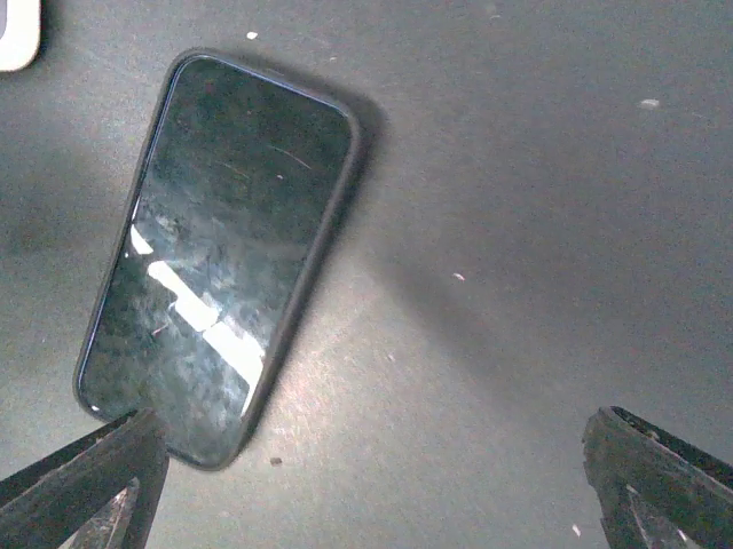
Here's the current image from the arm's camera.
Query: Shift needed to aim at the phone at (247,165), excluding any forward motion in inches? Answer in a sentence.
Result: Centering the claw on the phone at (247,165) means moving it 1.9 inches to the left and 1.4 inches up.
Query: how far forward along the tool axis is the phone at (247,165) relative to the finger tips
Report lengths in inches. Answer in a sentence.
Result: The forward distance from the fingertips along the gripper's pointing direction to the phone at (247,165) is 3.8 inches.
